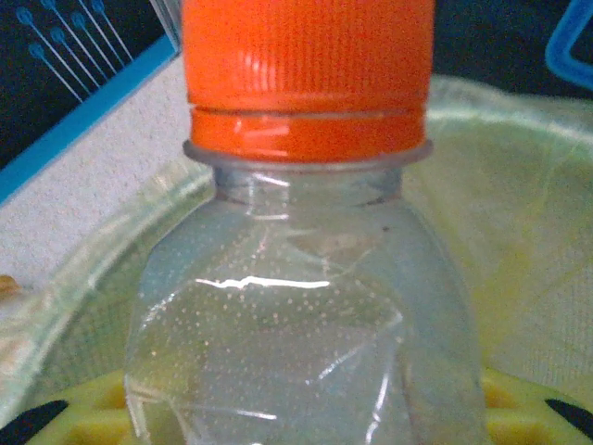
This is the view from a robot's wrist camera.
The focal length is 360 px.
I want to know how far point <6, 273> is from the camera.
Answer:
17.8 in.
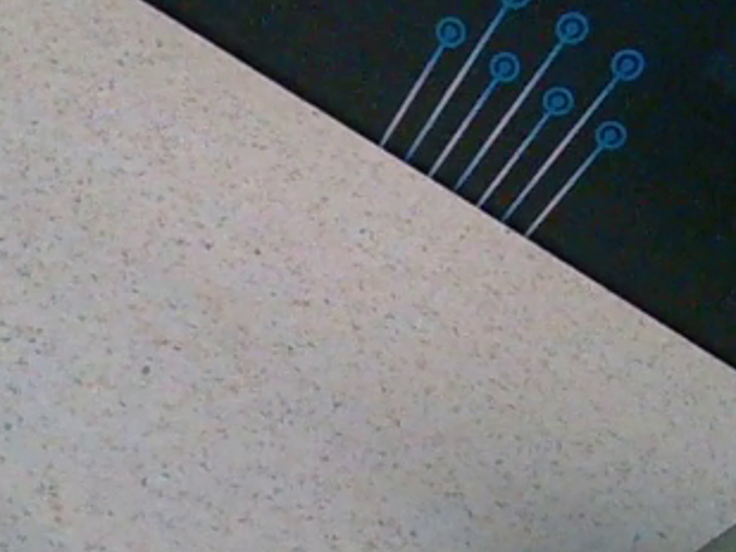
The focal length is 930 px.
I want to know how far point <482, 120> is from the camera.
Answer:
22.8 in.
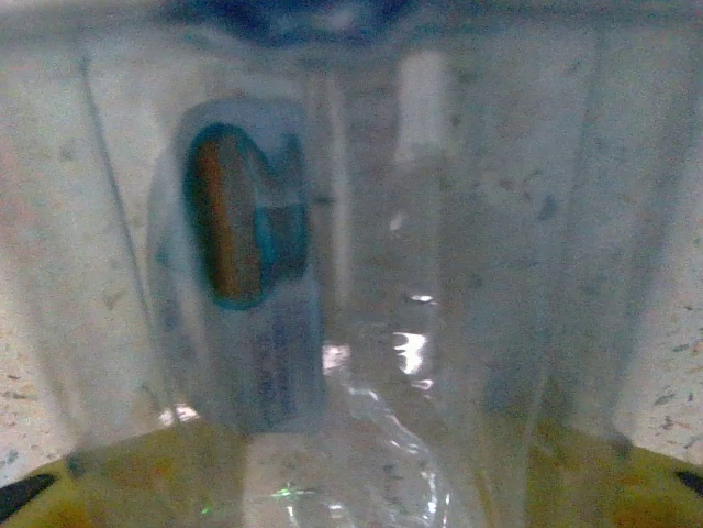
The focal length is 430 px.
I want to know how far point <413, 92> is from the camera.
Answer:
2.5 in.
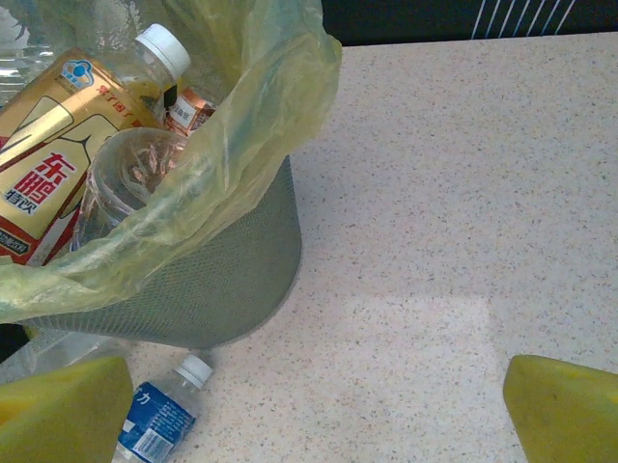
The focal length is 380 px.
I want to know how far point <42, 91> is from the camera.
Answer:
7.4 in.
